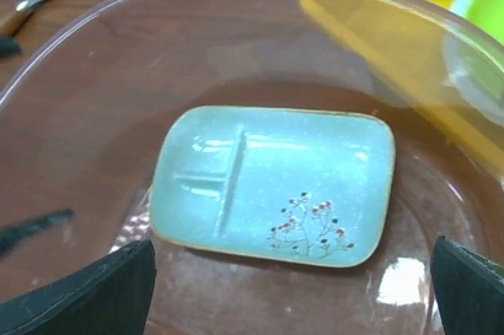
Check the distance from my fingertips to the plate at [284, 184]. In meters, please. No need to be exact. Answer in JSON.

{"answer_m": 0.29}

